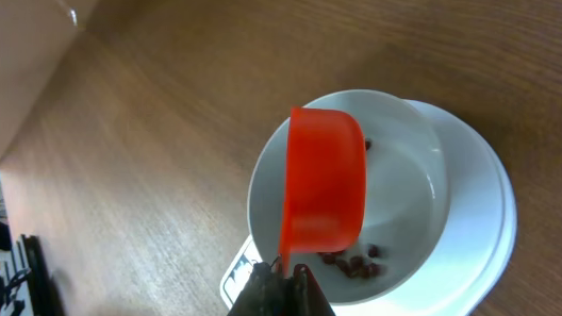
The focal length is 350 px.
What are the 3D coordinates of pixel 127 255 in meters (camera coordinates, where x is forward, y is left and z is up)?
(0.419, 0.185, -0.118)

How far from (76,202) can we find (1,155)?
1.443 feet

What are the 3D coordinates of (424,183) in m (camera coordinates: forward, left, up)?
(0.200, -0.084, -0.015)

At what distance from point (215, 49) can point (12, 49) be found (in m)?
0.56

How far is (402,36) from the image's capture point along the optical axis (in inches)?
11.65

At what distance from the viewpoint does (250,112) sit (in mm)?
375

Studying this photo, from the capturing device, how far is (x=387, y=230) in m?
0.21

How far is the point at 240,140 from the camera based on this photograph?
1.214 feet

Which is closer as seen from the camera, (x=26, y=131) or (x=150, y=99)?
(x=150, y=99)

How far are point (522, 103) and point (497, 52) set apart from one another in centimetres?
4.5

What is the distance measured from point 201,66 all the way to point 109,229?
248 millimetres

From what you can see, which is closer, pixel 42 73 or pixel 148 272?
pixel 148 272

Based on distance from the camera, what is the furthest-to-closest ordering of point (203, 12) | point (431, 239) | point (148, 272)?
1. point (203, 12)
2. point (148, 272)
3. point (431, 239)

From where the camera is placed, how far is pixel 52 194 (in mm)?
591

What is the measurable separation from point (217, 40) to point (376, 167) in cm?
31.7

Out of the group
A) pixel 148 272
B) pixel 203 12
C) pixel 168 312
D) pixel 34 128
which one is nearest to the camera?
pixel 168 312

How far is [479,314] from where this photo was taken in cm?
20.3

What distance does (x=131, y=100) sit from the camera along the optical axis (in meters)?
0.54

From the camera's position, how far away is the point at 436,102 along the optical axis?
26.0cm

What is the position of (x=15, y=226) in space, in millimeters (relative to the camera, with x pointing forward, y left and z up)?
(640, 487, -125)

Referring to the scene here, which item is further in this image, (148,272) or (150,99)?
(150,99)

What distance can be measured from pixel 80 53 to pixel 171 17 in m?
0.31

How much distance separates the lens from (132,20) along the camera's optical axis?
63.7 cm
